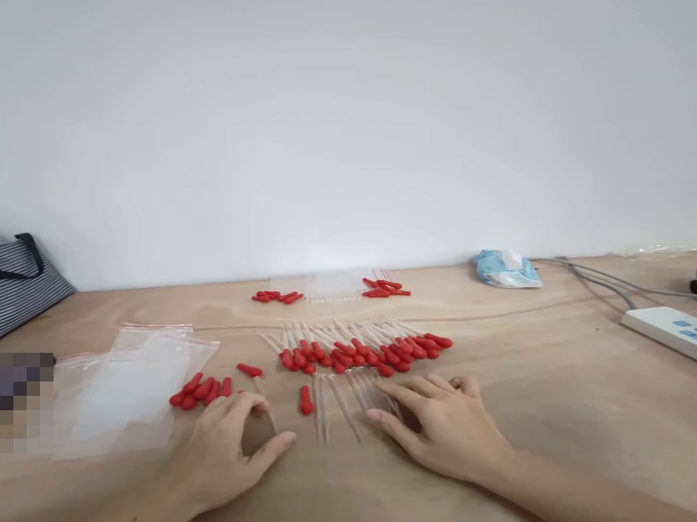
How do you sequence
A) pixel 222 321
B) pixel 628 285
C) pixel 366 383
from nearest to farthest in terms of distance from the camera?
pixel 366 383, pixel 222 321, pixel 628 285

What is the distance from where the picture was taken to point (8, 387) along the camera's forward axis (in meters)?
0.37

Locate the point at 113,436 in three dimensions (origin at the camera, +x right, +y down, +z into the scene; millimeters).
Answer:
(-237, 236, 292)

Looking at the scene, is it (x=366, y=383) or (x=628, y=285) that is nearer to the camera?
(x=366, y=383)

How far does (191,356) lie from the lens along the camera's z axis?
40.1cm

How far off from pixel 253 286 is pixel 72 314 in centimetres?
32.9

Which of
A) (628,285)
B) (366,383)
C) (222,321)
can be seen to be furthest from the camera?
(628,285)

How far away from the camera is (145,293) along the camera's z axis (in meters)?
0.60

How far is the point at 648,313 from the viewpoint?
0.52 metres

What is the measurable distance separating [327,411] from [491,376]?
20.1 centimetres

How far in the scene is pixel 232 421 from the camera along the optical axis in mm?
262

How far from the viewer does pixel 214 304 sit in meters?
0.56

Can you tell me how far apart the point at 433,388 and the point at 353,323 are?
0.20 m

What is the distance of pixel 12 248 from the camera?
49.5 cm

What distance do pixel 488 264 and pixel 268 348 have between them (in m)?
0.46

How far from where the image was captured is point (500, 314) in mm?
541

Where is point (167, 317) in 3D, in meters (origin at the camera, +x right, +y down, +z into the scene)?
(-0.308, 0.128, 0.512)

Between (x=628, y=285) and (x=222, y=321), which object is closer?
(x=222, y=321)

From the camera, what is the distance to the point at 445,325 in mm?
503

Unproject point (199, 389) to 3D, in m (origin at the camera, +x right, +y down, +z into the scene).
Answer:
(-0.167, 0.191, 0.338)

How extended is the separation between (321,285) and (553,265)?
1.644 ft

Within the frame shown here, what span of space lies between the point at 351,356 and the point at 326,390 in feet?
0.19
